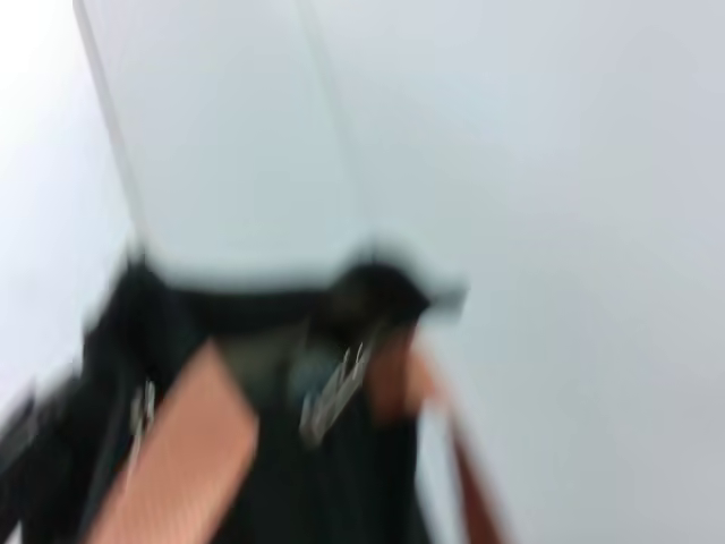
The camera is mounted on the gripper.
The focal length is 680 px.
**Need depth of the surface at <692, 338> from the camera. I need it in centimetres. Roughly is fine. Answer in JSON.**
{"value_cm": 48}

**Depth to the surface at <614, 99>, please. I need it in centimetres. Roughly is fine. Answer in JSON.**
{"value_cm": 51}

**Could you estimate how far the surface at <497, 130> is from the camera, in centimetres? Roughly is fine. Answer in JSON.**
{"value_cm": 57}

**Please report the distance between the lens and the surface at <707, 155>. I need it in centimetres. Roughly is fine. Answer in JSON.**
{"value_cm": 48}

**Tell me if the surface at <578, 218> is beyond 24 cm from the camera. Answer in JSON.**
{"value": true}

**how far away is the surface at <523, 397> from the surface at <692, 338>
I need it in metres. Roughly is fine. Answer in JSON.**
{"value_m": 0.14}

